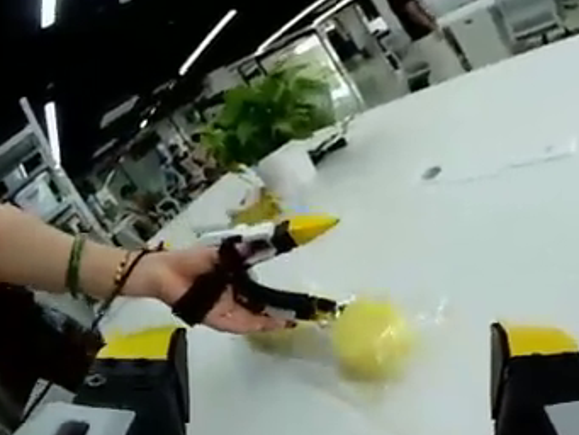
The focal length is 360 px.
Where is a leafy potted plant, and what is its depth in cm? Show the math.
Location: (274, 111)
Endpoints: (251, 165), (298, 67)
Apparent span = sqrt((298 - 251)^2 + (165 - 67)^2) = 109 px
Actual span ≈ 28.9 cm
Distance from the camera = focal length * actual span / apparent span = 360 * 28.9 / 109 = 95.4 cm
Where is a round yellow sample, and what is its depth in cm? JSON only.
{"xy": [372, 335], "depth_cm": 30.4}
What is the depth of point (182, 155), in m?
5.859
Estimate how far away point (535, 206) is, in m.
0.376
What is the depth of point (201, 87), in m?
5.951
